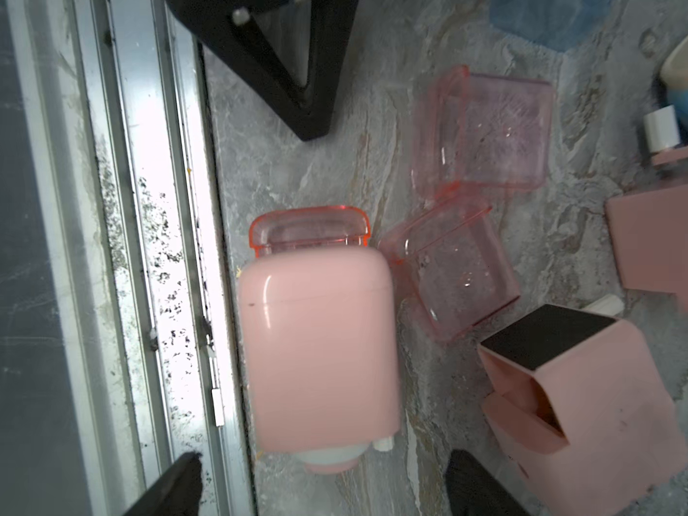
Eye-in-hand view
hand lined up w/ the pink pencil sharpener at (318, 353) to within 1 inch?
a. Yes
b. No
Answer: a
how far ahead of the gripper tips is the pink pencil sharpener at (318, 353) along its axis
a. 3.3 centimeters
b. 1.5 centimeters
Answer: a
